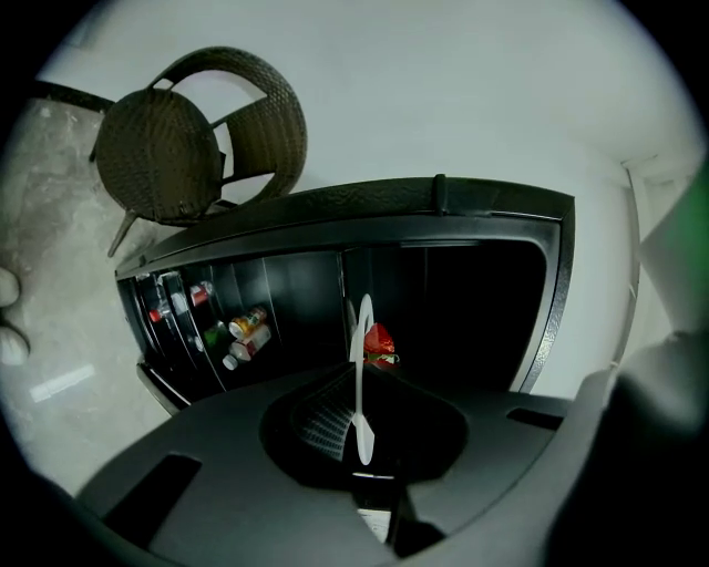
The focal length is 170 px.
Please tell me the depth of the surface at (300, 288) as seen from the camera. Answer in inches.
about 17.6 inches
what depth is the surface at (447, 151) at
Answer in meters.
about 0.558 meters
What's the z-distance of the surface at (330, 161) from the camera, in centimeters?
about 66.2 centimeters
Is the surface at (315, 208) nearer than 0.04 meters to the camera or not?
no
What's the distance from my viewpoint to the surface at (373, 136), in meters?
about 0.604 meters
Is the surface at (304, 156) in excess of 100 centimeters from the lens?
no
